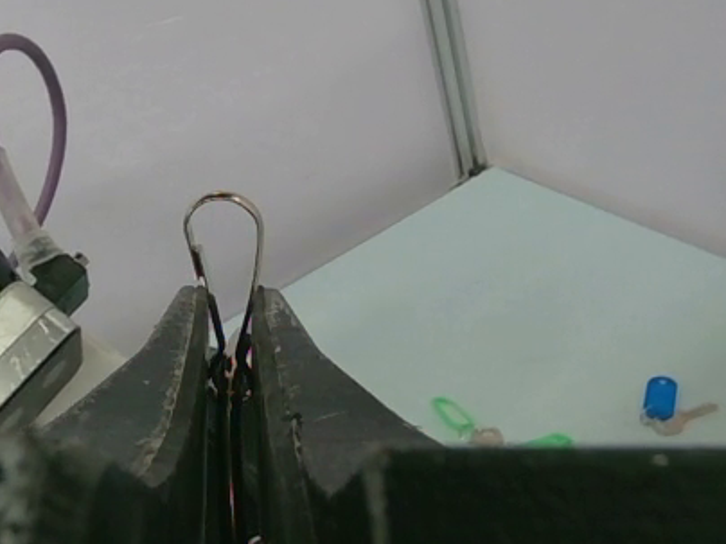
[INFO] the loose blue key @ (658, 399) depth (from camera): 68 cm
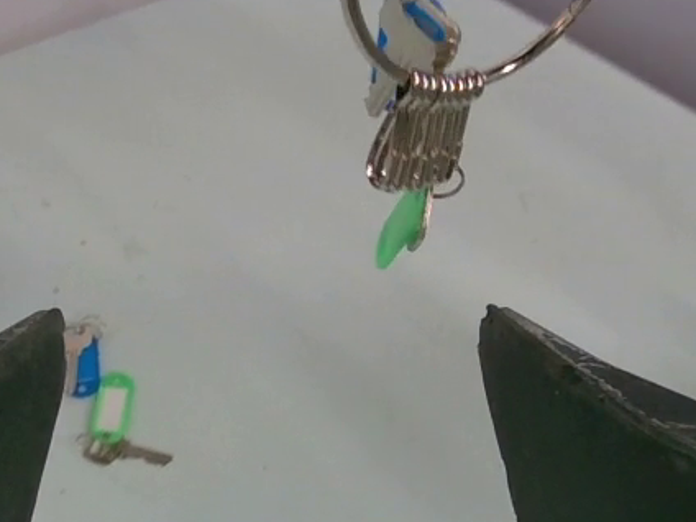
[INFO] the green-tagged key @ (109, 411) depth (from camera): 43 cm
